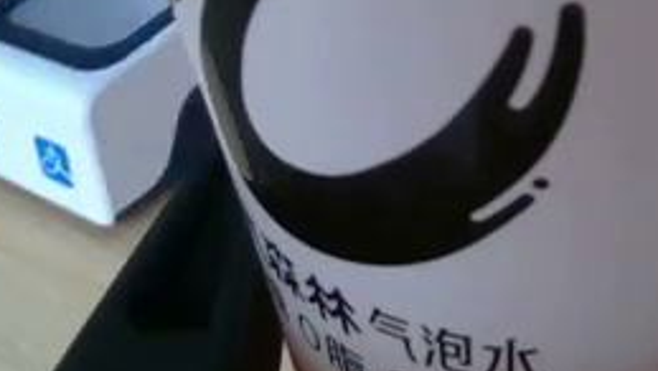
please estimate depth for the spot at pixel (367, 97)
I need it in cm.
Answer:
It's 6.1 centimetres away.
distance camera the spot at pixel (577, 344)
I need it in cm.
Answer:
The depth is 6.9 centimetres.
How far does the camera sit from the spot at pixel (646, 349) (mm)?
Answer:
It's roughly 70 millimetres from the lens.
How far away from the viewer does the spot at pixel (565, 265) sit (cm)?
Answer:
I'd estimate 6.4 centimetres.
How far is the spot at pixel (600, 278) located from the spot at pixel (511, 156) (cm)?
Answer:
The distance is about 1.4 centimetres.
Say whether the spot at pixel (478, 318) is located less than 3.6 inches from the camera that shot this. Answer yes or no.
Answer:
yes
